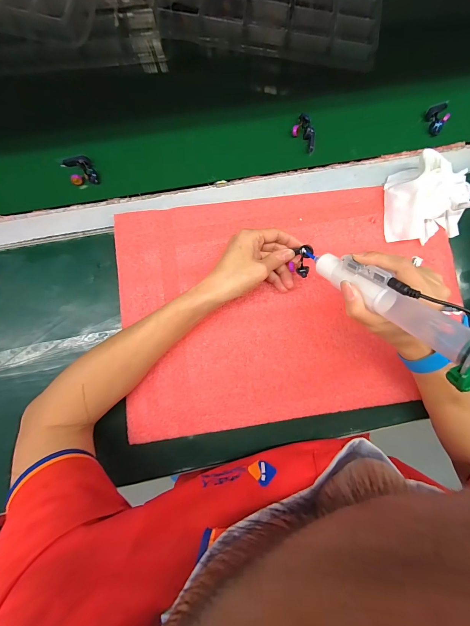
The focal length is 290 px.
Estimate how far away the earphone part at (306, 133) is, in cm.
38.3
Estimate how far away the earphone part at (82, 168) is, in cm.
36.6
